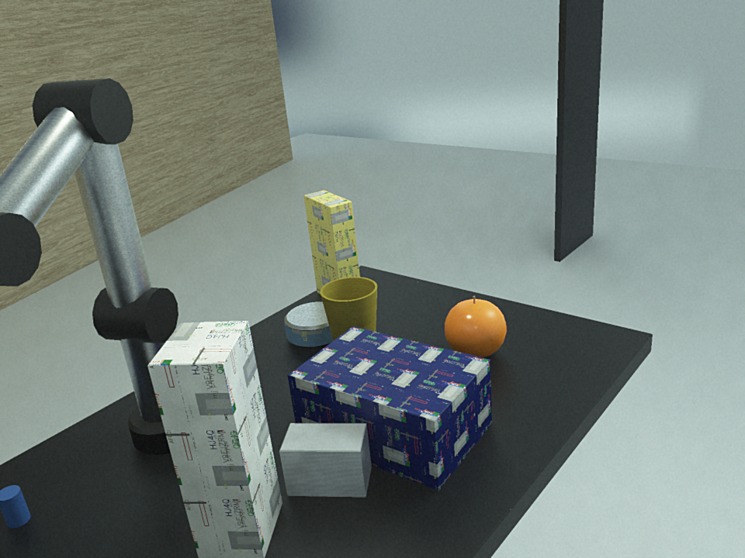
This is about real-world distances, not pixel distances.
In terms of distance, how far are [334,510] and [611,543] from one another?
1358 mm

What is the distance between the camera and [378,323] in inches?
39.20

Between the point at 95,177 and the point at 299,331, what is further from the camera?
the point at 299,331

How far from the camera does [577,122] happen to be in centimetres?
324.3

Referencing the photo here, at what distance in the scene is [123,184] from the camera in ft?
2.162

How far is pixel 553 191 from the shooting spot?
4.473m

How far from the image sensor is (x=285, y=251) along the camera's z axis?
3.909 metres

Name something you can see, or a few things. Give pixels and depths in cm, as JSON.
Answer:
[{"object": "cylinder", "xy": [14, 506], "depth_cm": 66.0}, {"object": "cup", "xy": [350, 309], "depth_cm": 86.0}]

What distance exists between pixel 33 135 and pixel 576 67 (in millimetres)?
2939

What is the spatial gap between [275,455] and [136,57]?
13.296 ft

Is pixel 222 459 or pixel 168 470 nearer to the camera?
pixel 222 459

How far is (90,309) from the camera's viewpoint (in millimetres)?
3404

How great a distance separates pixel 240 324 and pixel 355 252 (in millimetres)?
466

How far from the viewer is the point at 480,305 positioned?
2.814 ft

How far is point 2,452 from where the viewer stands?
92.48 inches

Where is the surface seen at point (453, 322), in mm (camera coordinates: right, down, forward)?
(104, 55, 856)

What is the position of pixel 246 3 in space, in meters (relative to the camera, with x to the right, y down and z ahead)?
(-0.977, -2.137, 5.187)
